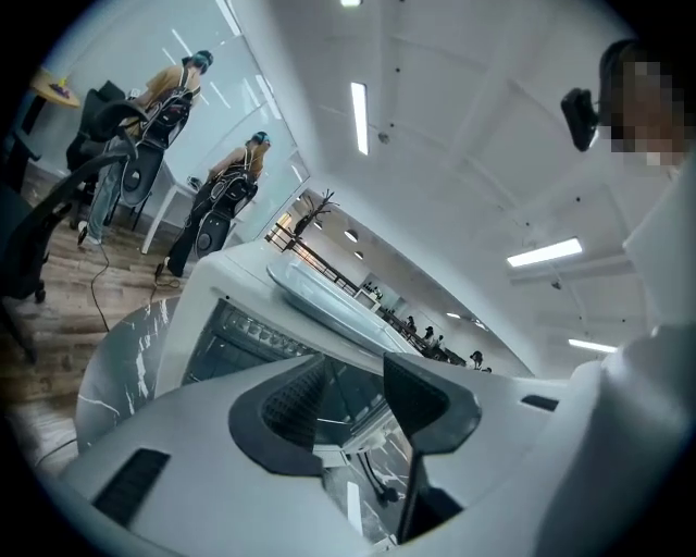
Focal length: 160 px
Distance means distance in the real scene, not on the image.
- Please determine how far apart point [351, 124] and point [398, 247] are. Tell me briefly.
- Straight-line distance, point [351, 124] to point [398, 247]: 2.54m.
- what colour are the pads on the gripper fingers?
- The finger pads are black.
- Next, the distance between point [449, 195] and point [386, 192]. Tell me briefly.
- The distance of point [449, 195] from point [386, 192] is about 1.42m.
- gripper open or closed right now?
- Open
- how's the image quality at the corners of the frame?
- The corners are dark because of the round fisheye vignette.
- Find the real distance, not the image one, between point [220, 217] and point [313, 140]. Tell me briefly.
- Taking depth into account, point [220, 217] and point [313, 140] are 2.79m apart.
- I'm wondering how far the spot seen at [207, 317] is from point [407, 205]. Tell me briefly.
- Straight-line distance, point [407, 205] to the spot seen at [207, 317]: 3.99m.
